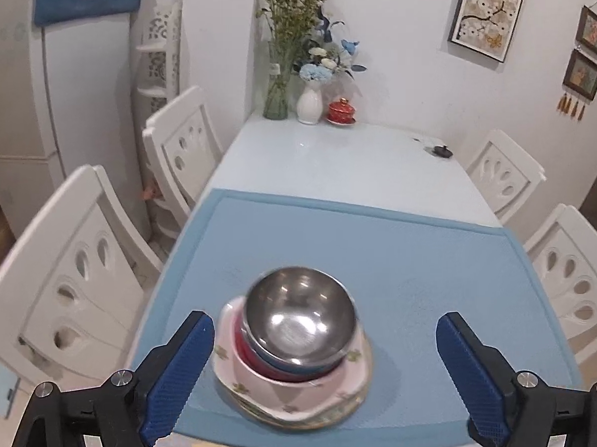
Question: How wide must the gripper open to fit around the steel bowl? A rough figure will do.
Answer: 0.11 meters

